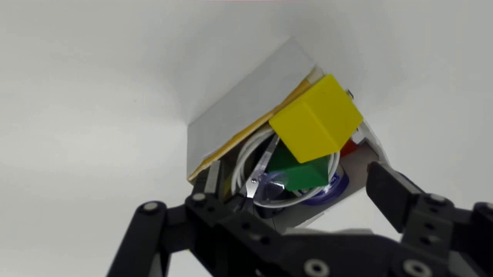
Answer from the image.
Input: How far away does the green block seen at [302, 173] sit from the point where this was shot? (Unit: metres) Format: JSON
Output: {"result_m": 0.276}
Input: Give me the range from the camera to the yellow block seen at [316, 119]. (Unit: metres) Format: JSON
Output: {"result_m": 0.201}
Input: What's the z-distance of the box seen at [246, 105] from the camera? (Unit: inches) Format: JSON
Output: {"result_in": 11.0}
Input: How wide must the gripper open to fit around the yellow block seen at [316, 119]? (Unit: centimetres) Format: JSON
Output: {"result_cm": 6.8}
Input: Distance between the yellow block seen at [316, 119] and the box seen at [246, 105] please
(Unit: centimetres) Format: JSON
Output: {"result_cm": 9.6}
